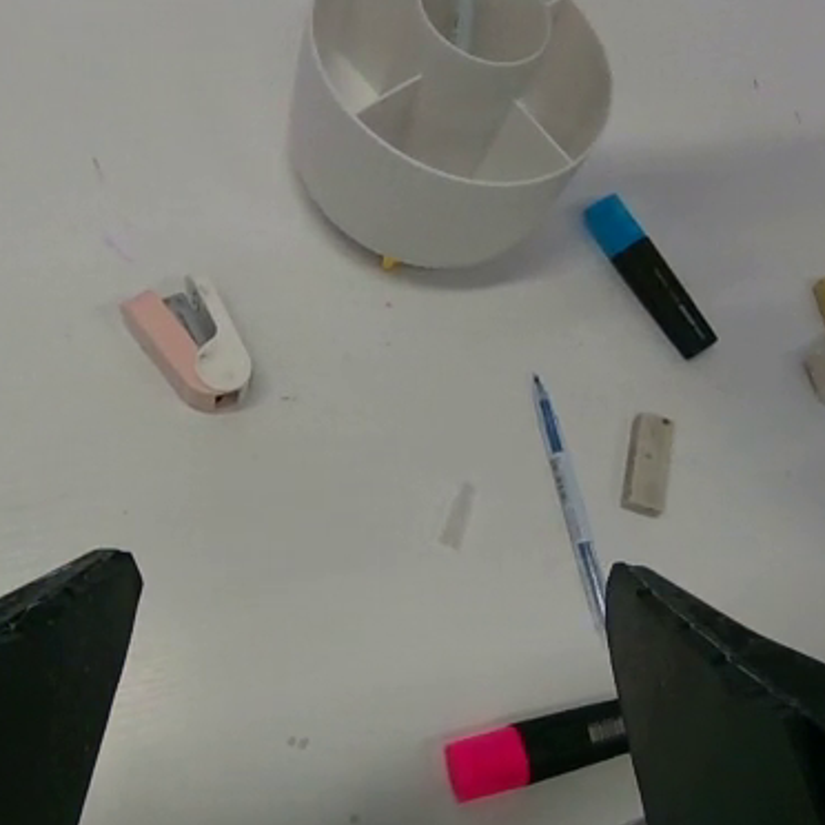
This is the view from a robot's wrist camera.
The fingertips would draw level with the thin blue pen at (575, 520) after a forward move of 7in.
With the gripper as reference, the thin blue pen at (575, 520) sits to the right.
